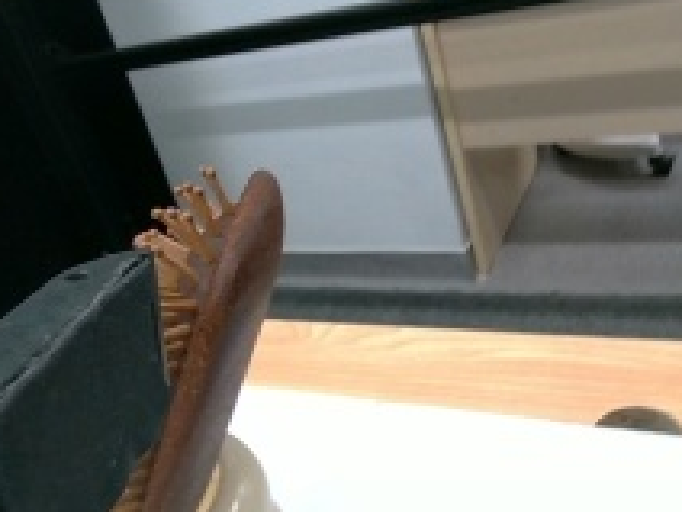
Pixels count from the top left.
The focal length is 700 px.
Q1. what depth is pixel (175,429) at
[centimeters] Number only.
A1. 19

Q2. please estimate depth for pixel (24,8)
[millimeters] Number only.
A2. 1393

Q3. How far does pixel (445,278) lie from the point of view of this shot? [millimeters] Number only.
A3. 1649

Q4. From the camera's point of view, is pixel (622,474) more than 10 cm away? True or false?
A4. true

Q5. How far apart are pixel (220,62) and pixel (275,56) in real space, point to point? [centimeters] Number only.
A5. 15

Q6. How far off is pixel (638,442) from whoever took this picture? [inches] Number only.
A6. 13

